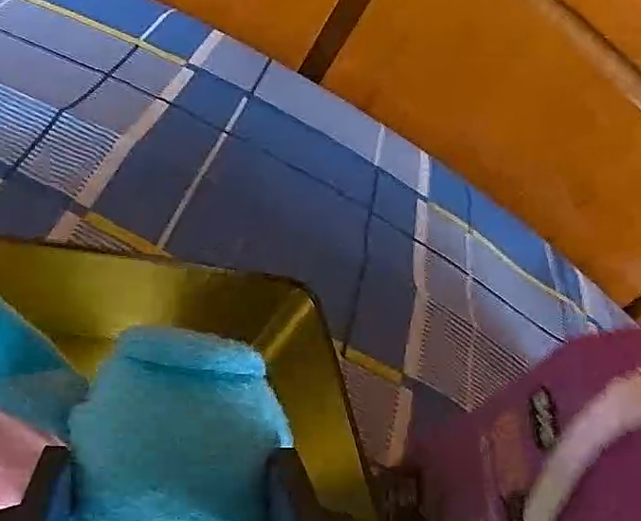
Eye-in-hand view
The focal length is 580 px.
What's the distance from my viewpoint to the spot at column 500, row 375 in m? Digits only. 0.322
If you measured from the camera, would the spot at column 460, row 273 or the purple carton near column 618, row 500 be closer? purple carton near column 618, row 500
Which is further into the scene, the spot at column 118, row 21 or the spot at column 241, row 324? spot at column 118, row 21
